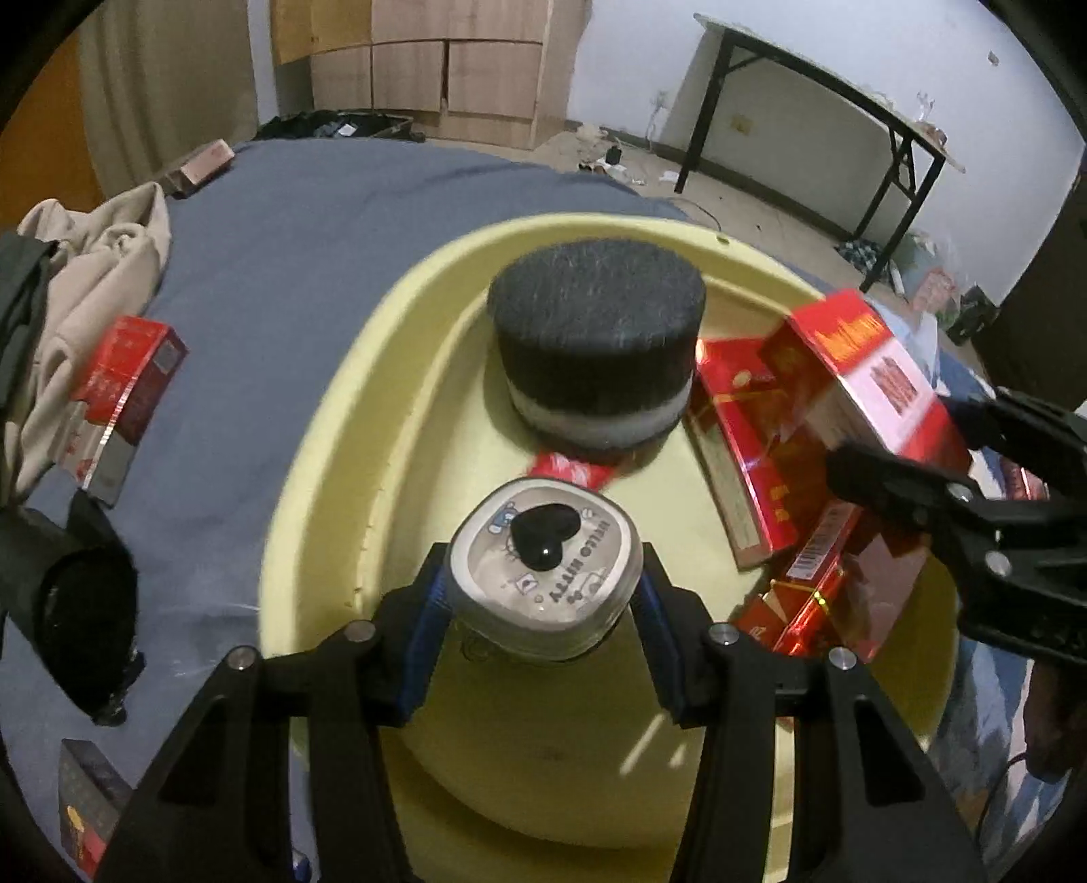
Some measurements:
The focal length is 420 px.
Operator: Exceeds 100 millimetres in width: the small Hello Kitty tin? Reply YES or NO.
Robot: NO
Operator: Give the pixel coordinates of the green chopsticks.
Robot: not in view
Operator: Does this frame include the yellow basin? Reply YES or NO.
Robot: YES
